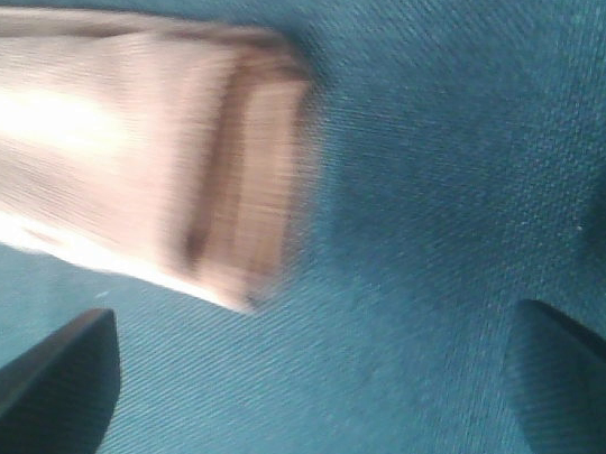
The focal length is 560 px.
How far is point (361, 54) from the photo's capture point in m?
0.17

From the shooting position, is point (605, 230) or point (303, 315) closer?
point (605, 230)

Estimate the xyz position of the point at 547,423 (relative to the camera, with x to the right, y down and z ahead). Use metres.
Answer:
(0.045, 0.036, 0.106)

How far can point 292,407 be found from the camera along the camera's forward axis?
0.21 metres

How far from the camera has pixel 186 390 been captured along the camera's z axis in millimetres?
226

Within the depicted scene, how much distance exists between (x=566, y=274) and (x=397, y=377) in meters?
0.06

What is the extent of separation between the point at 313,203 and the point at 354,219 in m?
0.01

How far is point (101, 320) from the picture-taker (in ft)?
0.36

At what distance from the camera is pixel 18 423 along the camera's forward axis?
0.274 ft

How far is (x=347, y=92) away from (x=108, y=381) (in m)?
0.11

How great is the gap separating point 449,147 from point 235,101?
0.07 meters

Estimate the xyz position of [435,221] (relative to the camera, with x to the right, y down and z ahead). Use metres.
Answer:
(0.041, -0.002, 0.171)

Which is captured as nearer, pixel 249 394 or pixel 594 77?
pixel 594 77

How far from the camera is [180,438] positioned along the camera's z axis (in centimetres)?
23.2

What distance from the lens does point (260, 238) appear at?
0.618ft

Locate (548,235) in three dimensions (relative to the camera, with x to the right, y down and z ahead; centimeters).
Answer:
(6.9, 0.2, 15.8)

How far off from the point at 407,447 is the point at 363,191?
0.09 m

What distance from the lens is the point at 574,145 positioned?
151 millimetres

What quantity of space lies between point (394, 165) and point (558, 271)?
0.182 feet

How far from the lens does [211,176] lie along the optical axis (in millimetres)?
182

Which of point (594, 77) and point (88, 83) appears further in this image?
point (88, 83)
